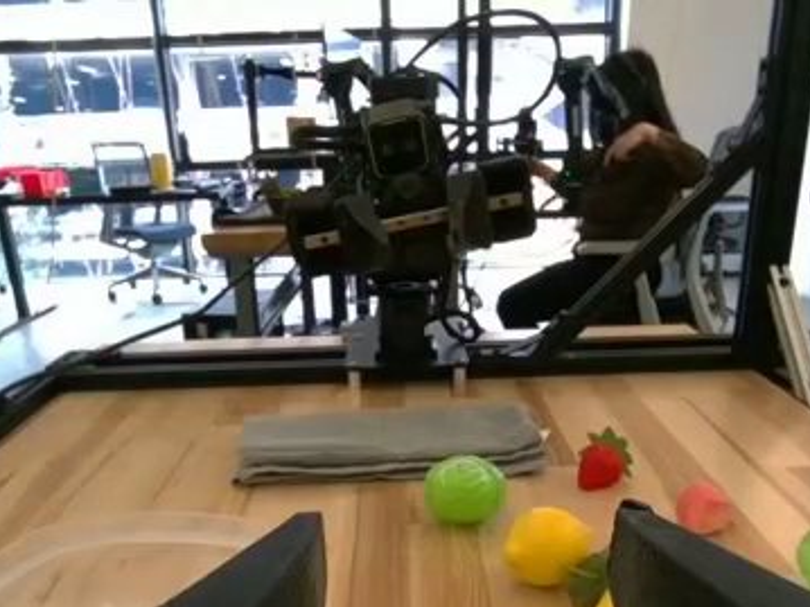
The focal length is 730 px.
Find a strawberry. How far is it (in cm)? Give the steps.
Pixel: (605, 459)
Edges: (604, 429), (604, 486)
Apparent span = 486 − 429 = 57 px
Real span ≈ 4.1 cm
Depth = focal length × real span ÷ apparent span = 730 × 4.1 ÷ 57 = 52.5 cm
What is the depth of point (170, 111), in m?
3.784
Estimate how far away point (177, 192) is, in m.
3.698
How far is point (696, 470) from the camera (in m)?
0.543
